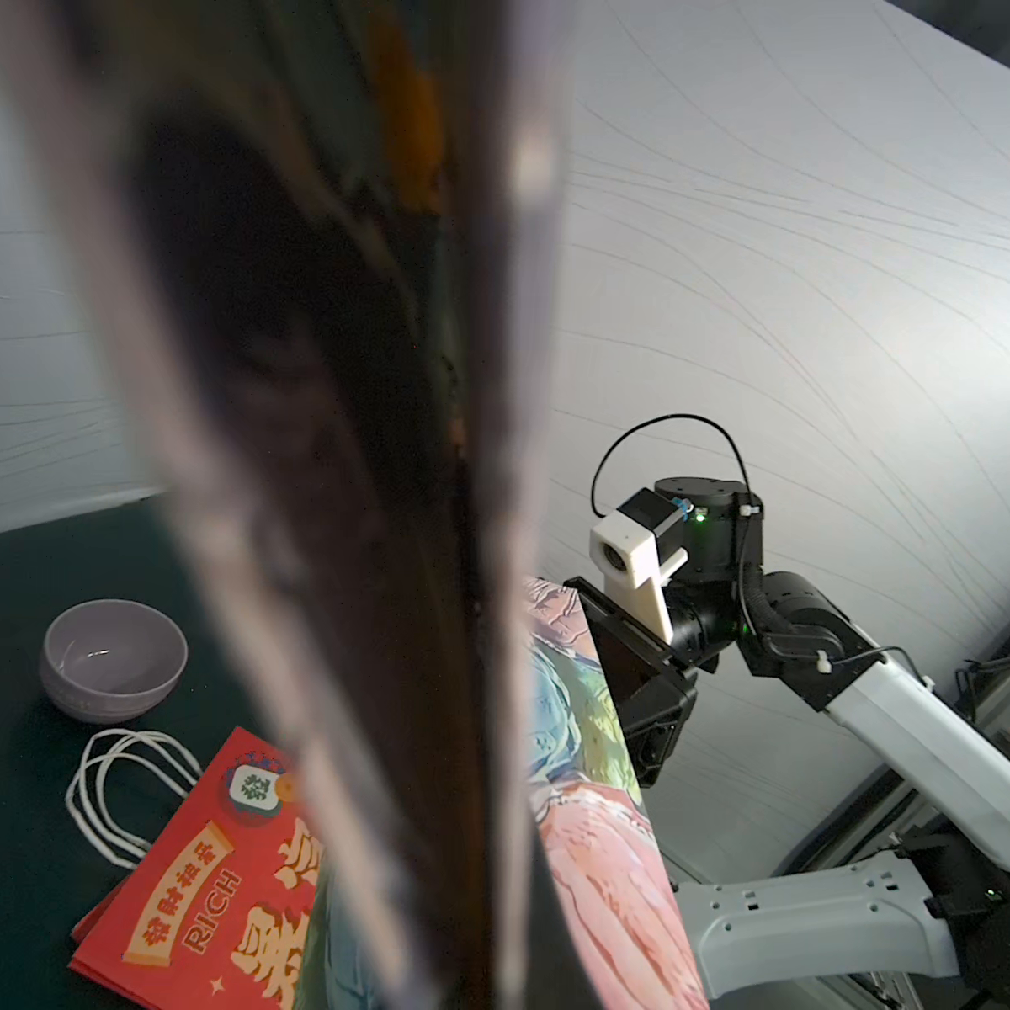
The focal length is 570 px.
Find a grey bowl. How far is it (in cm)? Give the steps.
Position in the image: (116, 650)
Edges: (101, 724), (124, 600)
Span in pixels = √((124 - 101)² + (724 - 600)²) = 126 px
Physical span ≈ 11.4 cm
Distance = focal length × physical span / span in pixels = 570 × 11.4 / 126 = 51.6 cm
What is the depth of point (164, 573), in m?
0.70
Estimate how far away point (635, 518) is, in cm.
34.4
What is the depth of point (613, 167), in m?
0.69
